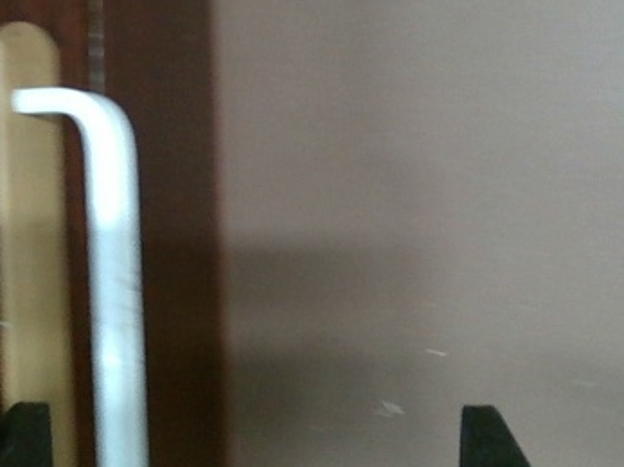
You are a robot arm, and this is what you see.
Q: how far the handle seen at [103, 124] from gripper fingers
[cm]
A: 9.4
